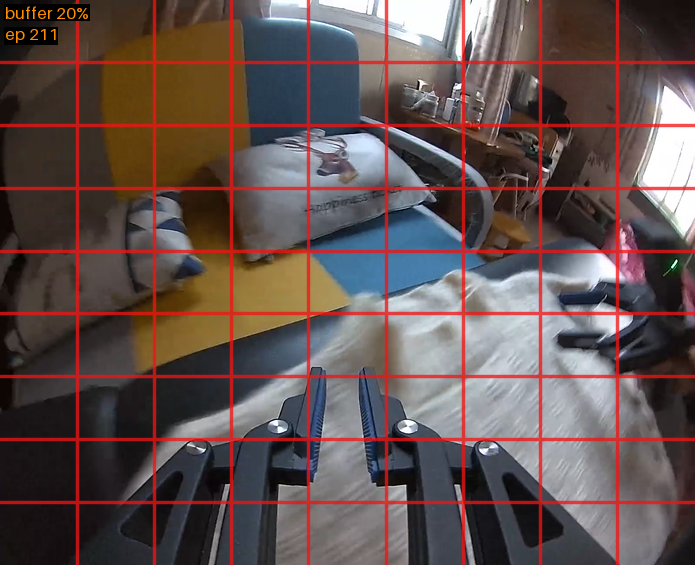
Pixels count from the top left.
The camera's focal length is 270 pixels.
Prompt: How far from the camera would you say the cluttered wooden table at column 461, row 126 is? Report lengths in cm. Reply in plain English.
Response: In camera coordinates, the cluttered wooden table at column 461, row 126 has a depth of 86.0cm.

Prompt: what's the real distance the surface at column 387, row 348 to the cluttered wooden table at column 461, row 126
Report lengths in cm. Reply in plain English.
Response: The distance separating the surface at column 387, row 348 and the cluttered wooden table at column 461, row 126 is roughly 114.8cm.

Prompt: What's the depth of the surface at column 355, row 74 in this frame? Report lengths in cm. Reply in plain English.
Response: The surface at column 355, row 74 appears at a camera distance of 60.5cm.

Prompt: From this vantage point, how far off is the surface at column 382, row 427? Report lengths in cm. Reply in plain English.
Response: In camera coordinates, the surface at column 382, row 427 has a depth of 7.5cm.

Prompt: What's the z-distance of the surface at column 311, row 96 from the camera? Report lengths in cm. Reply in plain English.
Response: The scene depth at the surface at column 311, row 96 is 58.2cm.

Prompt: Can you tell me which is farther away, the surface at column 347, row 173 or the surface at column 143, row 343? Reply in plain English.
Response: Of the surface at column 347, row 173 and the surface at column 143, row 343, the one sitting further away is the surface at column 347, row 173.

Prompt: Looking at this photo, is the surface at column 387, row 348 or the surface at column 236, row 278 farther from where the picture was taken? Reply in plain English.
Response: In terms of distance to the camera, between the surface at column 387, row 348 and the surface at column 236, row 278 the larger belongs to the surface at column 236, row 278.

